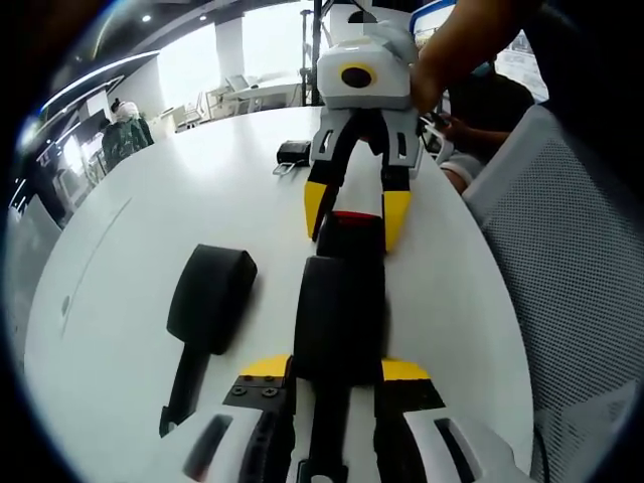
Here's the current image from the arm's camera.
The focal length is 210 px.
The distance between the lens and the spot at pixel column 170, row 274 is 15.8 cm.
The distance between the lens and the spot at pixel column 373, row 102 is 14.9 cm.
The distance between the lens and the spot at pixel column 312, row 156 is 17.9 cm.
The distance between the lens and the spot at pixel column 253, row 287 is 15.2 cm.
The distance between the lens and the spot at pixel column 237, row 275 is 13.2 cm.
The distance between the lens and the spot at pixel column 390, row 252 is 17.2 cm.
